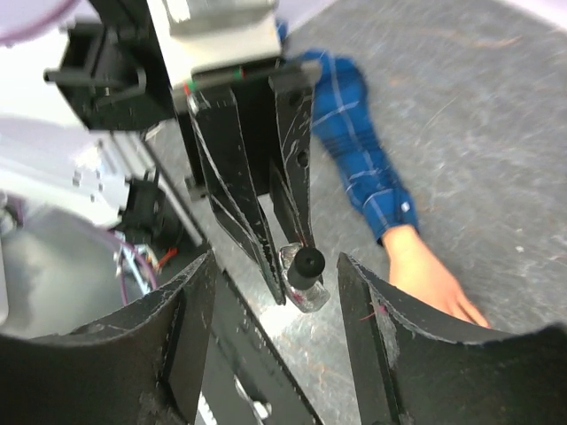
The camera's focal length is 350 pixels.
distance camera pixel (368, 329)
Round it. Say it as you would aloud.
ten centimetres

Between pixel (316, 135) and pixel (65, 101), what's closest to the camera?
pixel (65, 101)

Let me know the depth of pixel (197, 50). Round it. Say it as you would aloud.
sixteen centimetres

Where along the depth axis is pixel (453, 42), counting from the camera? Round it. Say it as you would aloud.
sixty-three centimetres

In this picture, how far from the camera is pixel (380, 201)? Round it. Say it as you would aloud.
forty-nine centimetres

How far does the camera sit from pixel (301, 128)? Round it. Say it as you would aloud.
eighteen centimetres

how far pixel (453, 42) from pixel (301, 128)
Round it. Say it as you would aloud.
sixty-one centimetres

